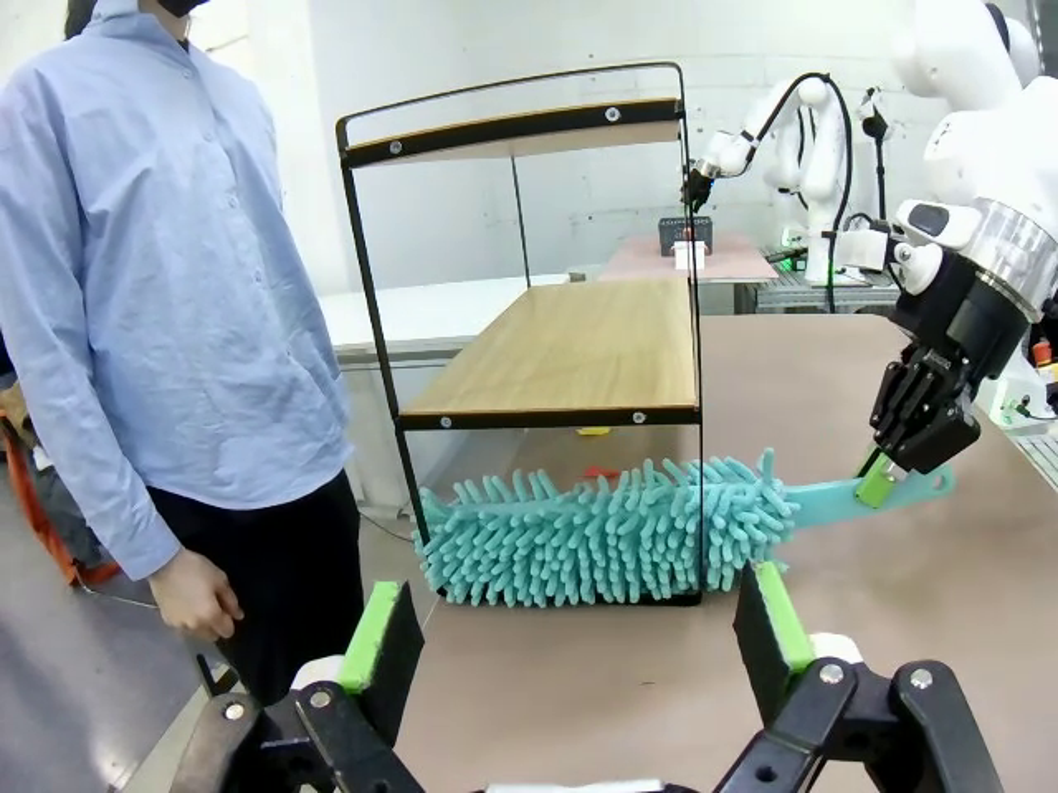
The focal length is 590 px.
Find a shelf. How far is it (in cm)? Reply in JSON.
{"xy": [562, 339], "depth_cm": 50.3}
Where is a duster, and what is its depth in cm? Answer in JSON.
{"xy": [604, 532], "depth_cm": 39.5}
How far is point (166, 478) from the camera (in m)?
0.538
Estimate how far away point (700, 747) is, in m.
0.302
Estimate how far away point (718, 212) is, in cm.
301.9
